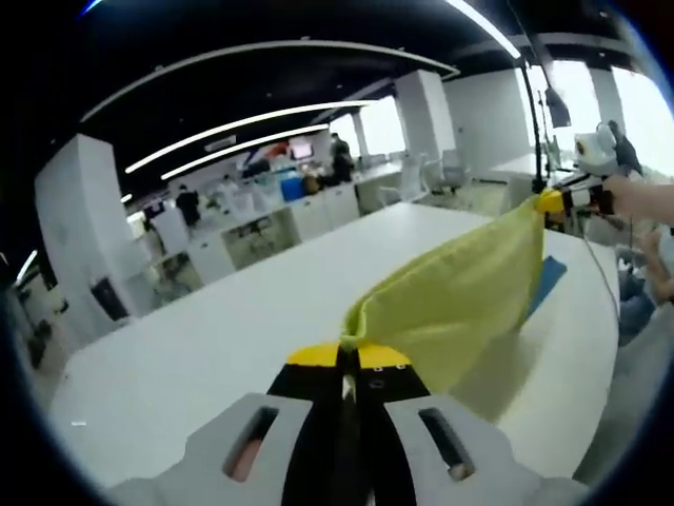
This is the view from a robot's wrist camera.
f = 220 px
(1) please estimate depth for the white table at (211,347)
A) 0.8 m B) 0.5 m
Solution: B
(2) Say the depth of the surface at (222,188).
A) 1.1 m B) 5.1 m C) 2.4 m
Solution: B
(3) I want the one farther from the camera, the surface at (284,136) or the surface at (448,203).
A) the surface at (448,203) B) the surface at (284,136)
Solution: B
